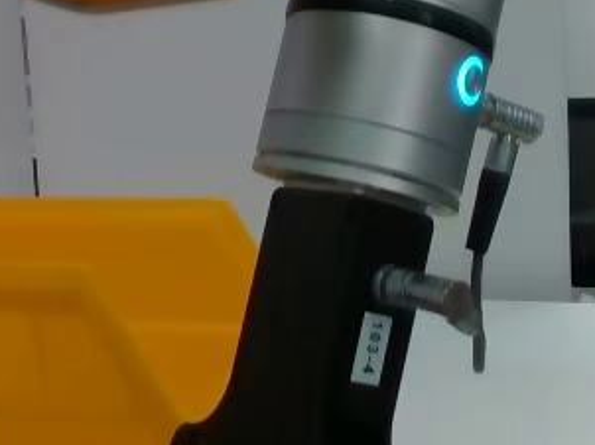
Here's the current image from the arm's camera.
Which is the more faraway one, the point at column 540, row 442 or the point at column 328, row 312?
the point at column 540, row 442
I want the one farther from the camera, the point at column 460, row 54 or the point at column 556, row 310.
the point at column 556, row 310
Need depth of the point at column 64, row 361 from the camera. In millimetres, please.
455 mm
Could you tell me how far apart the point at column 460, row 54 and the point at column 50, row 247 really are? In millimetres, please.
332 mm
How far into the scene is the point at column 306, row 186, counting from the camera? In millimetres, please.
303 mm
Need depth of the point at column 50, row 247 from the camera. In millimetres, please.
587 mm
